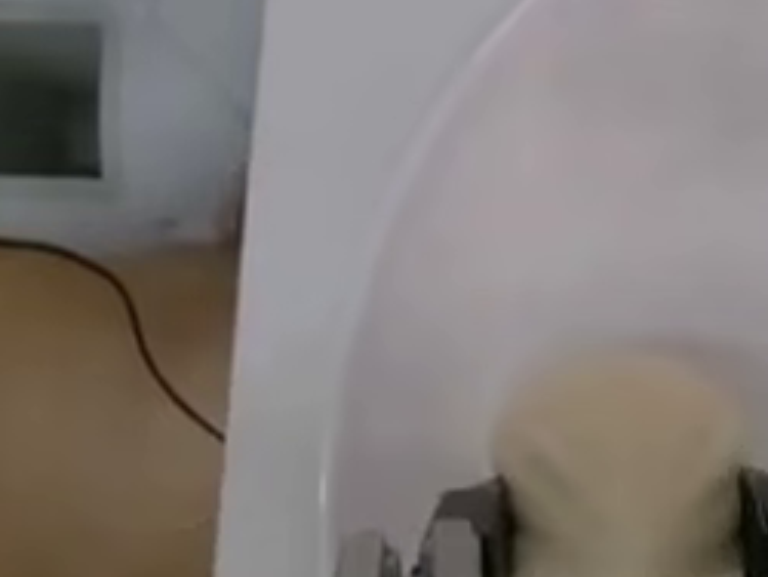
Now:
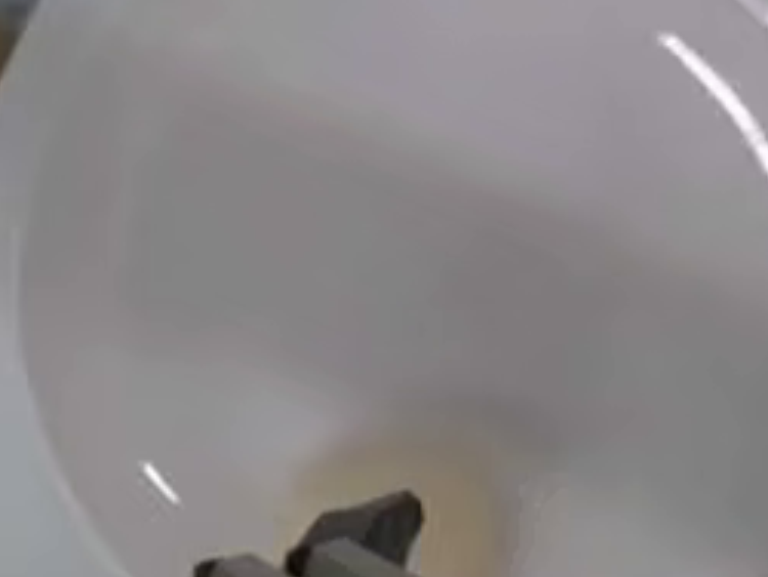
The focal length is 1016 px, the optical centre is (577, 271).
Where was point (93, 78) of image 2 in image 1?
[360, 395]
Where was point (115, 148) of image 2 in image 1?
[424, 484]
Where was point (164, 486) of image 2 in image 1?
out of view
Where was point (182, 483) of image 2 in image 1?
out of view
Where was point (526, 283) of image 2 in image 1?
out of view
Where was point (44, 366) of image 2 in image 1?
out of view
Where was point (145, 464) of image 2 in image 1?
out of view
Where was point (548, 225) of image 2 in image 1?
out of view
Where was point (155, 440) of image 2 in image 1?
out of view
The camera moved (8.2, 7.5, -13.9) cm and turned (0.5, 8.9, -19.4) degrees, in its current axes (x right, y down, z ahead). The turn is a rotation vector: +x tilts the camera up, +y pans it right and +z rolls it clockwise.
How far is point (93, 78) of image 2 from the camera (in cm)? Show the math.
Same point in image 1: (360, 395)
Lens distortion: small
With the camera's turn undone = (360, 395) rotated by (-0.5, -8.9, 19.4) degrees = (158, 300)
Disparity in y = 300 − 78 = 222 px
Pixels from centre = 300 − 271 = 29 px
Depth = (focal length × move down − pixels from centre × move ahead) ÷ disparity = (1016 × 7.5 − 29 × (-13.9)) ÷ 222 = (7620 − (-403.1)) ÷ 222 = 8023.1 ÷ 222 = 36.1 cm
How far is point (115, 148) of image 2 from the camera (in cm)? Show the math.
Same point in image 1: (424, 484)
Lens distortion: small
With the camera's turn undone = (424, 484) rotated by (-0.5, -8.9, 19.4) degrees = (192, 409)
Disparity in y = 409 − 148 = 261 px
Pixels from centre = 409 − 271 = 138 px
Depth = (focal length × move down − pixels from centre × move ahead) ÷ disparity = (1016 × 7.5 − 138 × (-13.9)) ÷ 261 = (7620 − (-1918.2)) ÷ 261 = 9538.2 ÷ 261 = 36.5 cm
